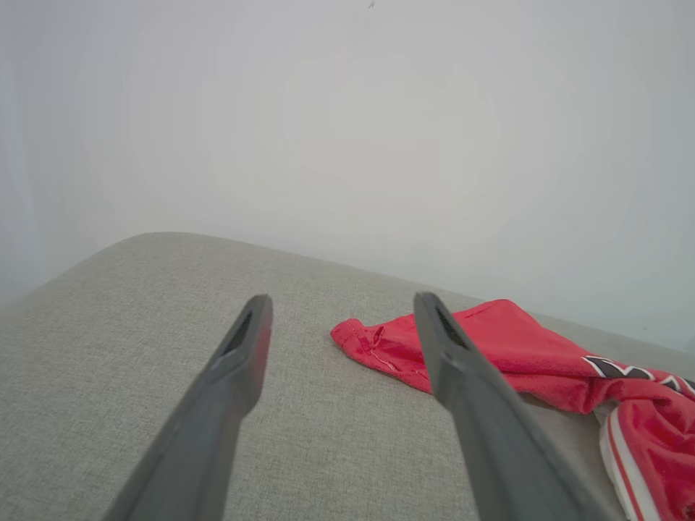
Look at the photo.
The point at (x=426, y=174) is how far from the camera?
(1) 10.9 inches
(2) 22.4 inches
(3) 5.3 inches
2
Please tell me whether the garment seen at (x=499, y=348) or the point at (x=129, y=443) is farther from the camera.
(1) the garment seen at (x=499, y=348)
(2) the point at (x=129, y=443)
1
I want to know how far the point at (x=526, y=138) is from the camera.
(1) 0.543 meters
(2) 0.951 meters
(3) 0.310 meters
1
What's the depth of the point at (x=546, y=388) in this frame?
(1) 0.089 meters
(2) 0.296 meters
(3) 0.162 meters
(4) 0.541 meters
2
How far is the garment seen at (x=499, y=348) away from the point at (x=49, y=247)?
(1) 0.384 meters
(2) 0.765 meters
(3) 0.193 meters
2
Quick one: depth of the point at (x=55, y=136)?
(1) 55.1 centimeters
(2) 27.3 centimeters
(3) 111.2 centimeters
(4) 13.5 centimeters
1
